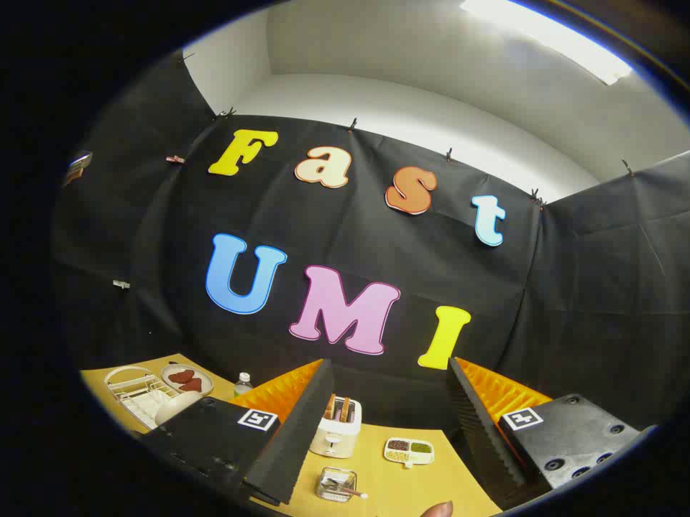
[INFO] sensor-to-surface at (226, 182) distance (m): 0.89
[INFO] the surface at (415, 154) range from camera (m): 0.94
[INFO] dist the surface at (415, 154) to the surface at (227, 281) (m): 0.99
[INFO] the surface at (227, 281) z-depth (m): 0.82
